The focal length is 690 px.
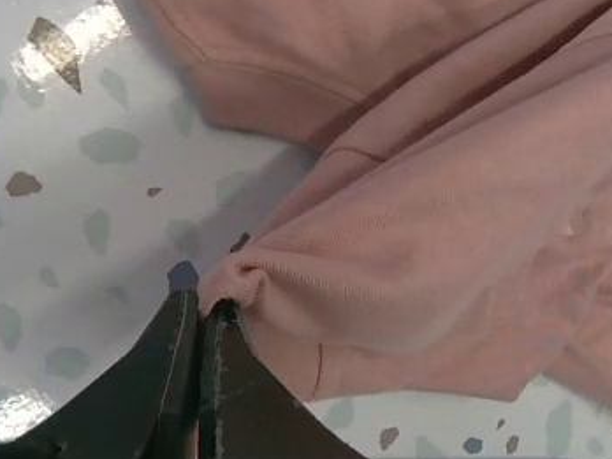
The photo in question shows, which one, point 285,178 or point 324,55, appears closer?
point 324,55

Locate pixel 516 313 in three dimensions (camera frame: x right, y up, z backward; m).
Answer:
(0.079, -0.032, -0.271)

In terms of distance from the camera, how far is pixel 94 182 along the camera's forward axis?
0.748 feet

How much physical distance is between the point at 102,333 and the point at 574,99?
0.167 meters

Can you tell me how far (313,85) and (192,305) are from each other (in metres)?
0.128

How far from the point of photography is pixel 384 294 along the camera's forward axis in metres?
0.168

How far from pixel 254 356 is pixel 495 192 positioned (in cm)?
10.1

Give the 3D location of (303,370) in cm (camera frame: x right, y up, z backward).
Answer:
(-0.1, -4.3, -21.3)

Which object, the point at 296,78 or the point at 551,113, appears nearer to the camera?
the point at 551,113

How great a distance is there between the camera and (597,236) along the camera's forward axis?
270mm

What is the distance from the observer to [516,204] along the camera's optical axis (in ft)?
0.614

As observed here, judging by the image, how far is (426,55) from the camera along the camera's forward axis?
24.3cm

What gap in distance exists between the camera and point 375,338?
0.180 m

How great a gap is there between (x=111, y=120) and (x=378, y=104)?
0.090m

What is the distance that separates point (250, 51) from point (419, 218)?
9.3 centimetres

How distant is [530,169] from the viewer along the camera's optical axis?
7.36 inches

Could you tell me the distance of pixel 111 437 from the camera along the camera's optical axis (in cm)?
7.5

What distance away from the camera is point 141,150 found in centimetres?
23.3

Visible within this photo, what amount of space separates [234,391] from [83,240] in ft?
0.506

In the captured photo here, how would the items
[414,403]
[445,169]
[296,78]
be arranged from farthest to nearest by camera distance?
1. [414,403]
2. [296,78]
3. [445,169]

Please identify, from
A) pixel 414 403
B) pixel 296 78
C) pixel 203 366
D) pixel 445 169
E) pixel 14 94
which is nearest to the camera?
pixel 203 366

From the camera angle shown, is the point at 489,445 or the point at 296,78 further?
the point at 489,445

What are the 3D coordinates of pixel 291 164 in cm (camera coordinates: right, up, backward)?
(-0.6, 2.4, -25.6)
